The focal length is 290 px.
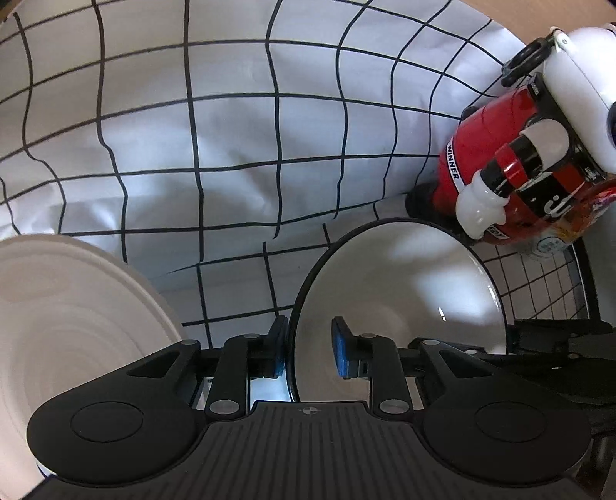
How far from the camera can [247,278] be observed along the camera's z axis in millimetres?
178

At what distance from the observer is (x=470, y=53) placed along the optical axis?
0.149 m

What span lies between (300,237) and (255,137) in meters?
0.079

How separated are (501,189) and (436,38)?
0.112m

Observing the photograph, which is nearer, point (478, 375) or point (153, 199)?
point (478, 375)

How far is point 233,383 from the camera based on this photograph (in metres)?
0.070

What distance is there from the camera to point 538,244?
0.757 feet

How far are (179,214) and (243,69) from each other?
0.080m

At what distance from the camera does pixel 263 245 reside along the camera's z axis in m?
0.174

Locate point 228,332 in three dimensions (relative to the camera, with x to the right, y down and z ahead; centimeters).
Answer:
(-4.9, 4.8, 16.7)

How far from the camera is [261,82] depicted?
124mm

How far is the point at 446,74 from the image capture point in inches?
6.67

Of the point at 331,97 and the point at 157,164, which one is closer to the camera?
the point at 157,164

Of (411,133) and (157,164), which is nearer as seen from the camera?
(157,164)

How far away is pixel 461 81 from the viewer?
6.89 inches

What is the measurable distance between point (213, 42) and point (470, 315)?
209 millimetres

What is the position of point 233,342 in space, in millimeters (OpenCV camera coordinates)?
(-26, 31, 94)
